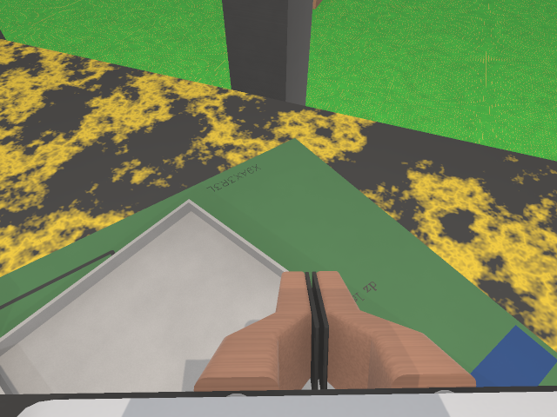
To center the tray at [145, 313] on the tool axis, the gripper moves 10.2 centimetres to the left and 8.1 centimetres down.
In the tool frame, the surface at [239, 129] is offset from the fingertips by 5.0 centimetres to the left, 3.4 centimetres up and 30.2 centimetres forward.
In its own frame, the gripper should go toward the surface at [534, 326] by 17.1 centimetres to the right and 8.9 centimetres down.
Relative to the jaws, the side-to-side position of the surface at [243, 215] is 3.9 centimetres to the left.
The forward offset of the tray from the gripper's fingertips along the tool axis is 12.0 centimetres.
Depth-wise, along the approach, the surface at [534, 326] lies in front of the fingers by 11.5 centimetres.
